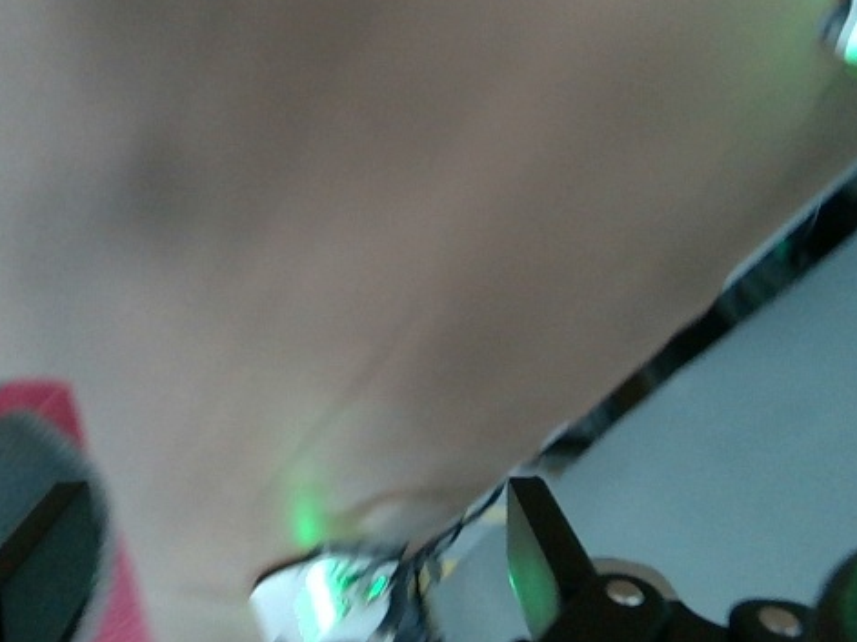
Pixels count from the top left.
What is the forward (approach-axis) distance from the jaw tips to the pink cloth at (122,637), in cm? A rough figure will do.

4 cm forward.

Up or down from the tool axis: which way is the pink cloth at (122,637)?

Go down.

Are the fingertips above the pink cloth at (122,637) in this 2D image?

Yes.

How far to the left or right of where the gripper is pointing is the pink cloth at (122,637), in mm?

Estimate: 57 mm to the left.

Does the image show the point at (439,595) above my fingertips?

No.

